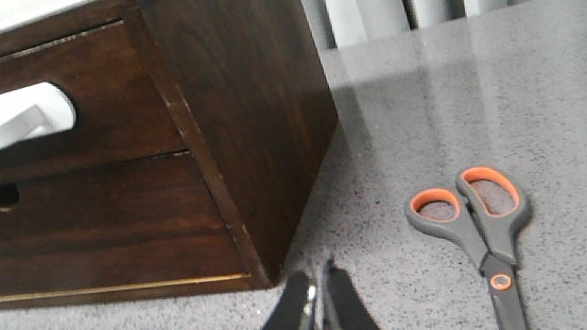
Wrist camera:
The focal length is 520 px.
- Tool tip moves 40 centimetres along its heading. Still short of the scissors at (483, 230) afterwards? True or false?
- False.
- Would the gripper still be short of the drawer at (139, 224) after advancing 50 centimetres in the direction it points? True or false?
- False.
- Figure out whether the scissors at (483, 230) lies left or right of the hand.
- Right.
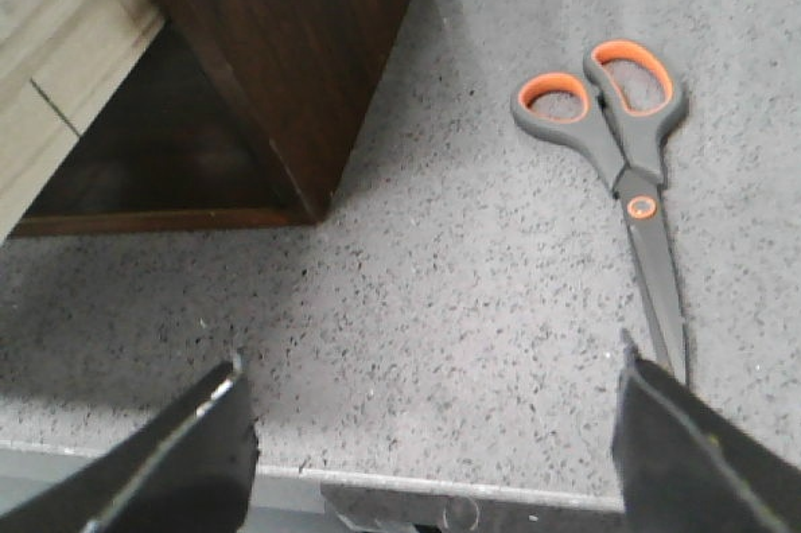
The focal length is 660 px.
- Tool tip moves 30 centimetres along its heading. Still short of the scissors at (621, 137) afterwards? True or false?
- False.
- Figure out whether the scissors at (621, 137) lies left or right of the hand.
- Right.
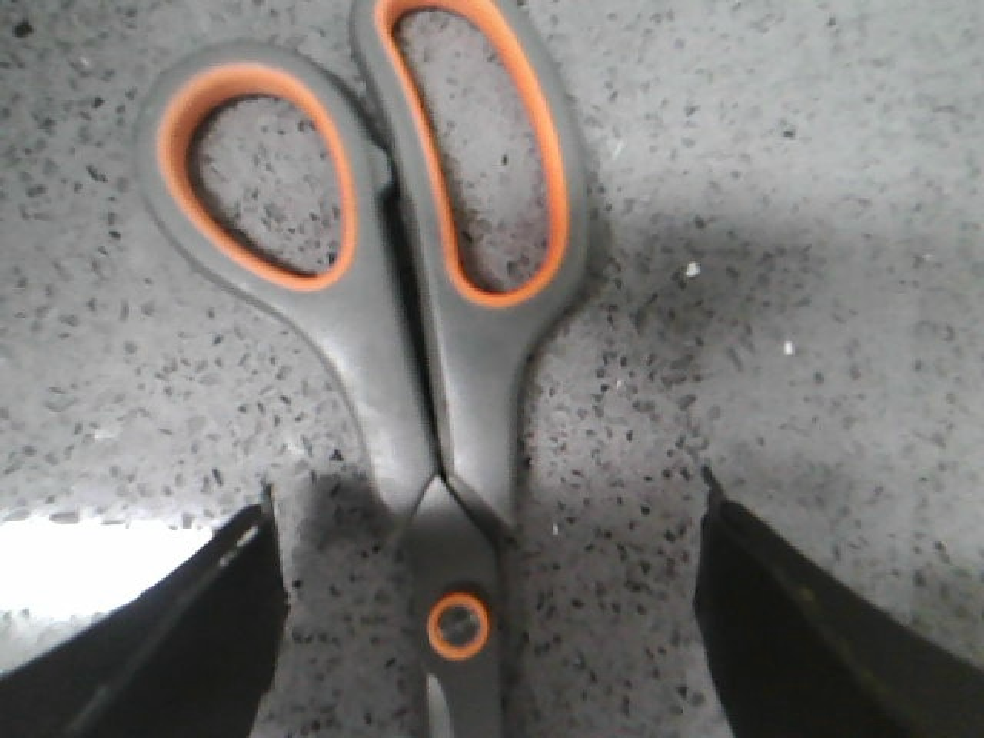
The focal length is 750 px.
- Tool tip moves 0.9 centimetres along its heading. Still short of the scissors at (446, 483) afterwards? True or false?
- True.
